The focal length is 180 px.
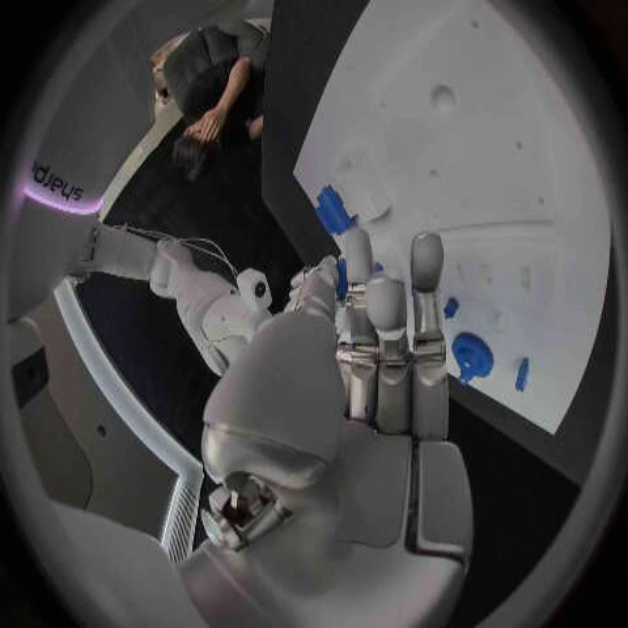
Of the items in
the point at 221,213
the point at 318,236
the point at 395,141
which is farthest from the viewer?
the point at 221,213

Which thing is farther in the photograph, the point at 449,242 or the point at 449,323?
the point at 449,323

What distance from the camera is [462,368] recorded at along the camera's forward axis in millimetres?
191

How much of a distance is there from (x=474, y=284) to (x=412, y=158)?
0.367 ft

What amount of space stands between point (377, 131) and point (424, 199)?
66 mm

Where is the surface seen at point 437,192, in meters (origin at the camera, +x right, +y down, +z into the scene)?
(0.102, -0.081, 0.117)

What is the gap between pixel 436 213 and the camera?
0.428 feet

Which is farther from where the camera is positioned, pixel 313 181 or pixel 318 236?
pixel 318 236

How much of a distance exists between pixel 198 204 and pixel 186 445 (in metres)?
1.951

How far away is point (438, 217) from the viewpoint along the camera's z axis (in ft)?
0.429

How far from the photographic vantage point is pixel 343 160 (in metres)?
0.181

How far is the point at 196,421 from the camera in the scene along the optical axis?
1.429 meters

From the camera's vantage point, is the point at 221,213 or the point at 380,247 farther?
the point at 221,213

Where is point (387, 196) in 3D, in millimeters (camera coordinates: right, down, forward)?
(77, -99, 167)

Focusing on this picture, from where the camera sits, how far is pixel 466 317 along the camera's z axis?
0.552 ft

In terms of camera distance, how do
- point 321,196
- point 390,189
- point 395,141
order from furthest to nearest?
point 321,196, point 390,189, point 395,141

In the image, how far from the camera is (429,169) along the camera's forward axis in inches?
4.32

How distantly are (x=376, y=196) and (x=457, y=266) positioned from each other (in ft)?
0.339

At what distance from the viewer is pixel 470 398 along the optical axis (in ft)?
0.777

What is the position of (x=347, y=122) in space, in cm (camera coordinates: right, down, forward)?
(3.2, -15.7, 14.2)

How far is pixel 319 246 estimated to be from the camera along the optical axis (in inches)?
17.92

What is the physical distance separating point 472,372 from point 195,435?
7.224ft

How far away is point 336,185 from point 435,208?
0.130 meters
